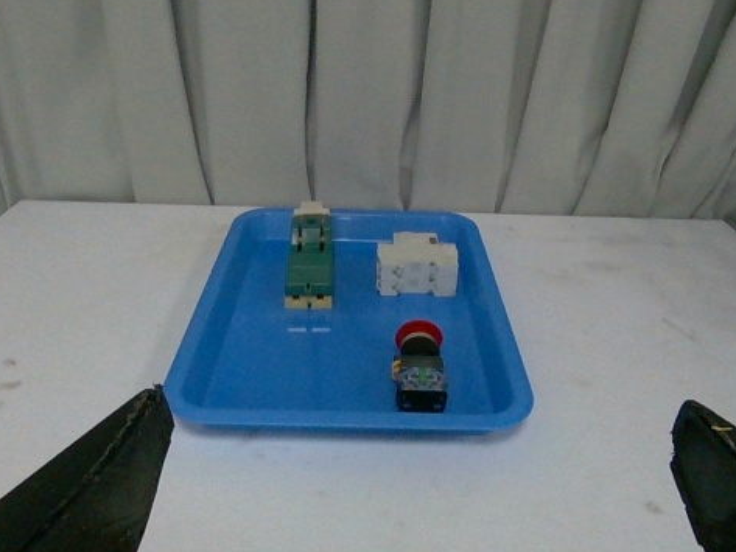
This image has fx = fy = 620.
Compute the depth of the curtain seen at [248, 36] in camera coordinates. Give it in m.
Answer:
0.625 m
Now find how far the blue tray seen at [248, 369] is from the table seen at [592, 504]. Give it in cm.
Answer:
27.3 cm
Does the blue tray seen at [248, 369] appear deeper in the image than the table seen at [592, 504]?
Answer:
Yes
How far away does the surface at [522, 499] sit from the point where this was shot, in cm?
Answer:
40.8 cm
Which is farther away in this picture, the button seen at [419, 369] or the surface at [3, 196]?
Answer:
The surface at [3, 196]
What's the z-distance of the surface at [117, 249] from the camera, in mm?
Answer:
666 mm
